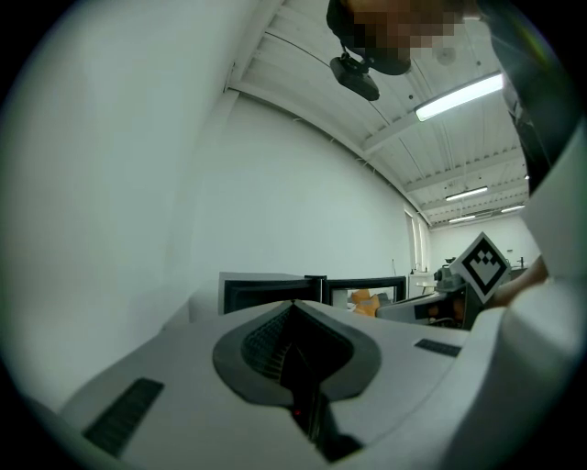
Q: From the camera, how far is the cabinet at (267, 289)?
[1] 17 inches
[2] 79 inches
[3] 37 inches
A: 1
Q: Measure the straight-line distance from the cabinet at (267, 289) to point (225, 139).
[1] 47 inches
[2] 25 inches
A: 1
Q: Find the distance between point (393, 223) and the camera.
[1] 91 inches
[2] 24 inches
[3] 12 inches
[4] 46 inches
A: 1
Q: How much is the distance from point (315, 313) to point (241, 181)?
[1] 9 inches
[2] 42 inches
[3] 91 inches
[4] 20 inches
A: 2
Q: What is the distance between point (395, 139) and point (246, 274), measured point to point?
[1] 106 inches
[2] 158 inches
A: 1
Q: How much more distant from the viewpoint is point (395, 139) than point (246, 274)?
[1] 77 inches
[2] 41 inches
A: 2
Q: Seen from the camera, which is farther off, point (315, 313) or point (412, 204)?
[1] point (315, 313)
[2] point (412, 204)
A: 2
